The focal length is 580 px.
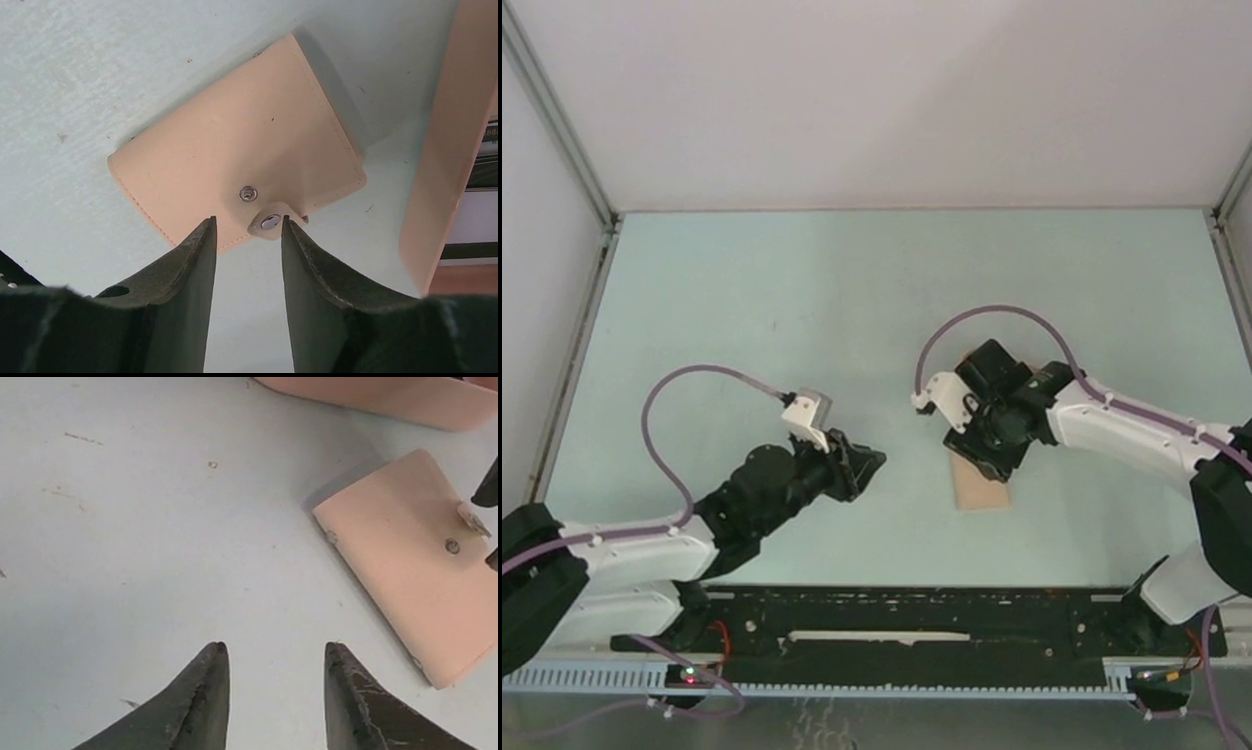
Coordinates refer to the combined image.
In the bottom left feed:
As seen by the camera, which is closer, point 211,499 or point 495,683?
point 211,499

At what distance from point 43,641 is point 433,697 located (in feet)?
0.579

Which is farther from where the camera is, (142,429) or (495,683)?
(495,683)

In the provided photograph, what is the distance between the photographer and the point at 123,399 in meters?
0.266

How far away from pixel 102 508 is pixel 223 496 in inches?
2.20

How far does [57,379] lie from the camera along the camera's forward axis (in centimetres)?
25.5

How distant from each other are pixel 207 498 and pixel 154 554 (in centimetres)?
4.0

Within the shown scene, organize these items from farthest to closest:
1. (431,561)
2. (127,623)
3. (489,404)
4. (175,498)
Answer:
(489,404), (431,561), (175,498), (127,623)

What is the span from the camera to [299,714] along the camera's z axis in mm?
238

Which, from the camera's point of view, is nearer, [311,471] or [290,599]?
[290,599]

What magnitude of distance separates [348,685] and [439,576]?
0.602 ft

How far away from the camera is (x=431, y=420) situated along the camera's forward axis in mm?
336

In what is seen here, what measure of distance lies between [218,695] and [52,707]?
0.108m

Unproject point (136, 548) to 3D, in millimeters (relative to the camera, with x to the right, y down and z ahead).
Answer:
(-45, -6, 238)

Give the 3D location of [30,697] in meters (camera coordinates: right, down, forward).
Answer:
(-0.074, 0.046, 0.200)

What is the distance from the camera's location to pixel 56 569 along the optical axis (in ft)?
0.726

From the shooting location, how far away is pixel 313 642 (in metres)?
0.256

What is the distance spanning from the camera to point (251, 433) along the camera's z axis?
0.289m

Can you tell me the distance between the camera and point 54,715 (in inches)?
7.90

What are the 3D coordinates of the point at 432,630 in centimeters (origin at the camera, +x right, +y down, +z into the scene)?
(8.5, 3.1, 26.4)

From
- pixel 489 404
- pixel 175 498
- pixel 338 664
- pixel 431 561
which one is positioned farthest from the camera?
pixel 489 404

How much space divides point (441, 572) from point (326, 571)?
0.057 metres

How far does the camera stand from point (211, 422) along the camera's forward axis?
0.923 feet
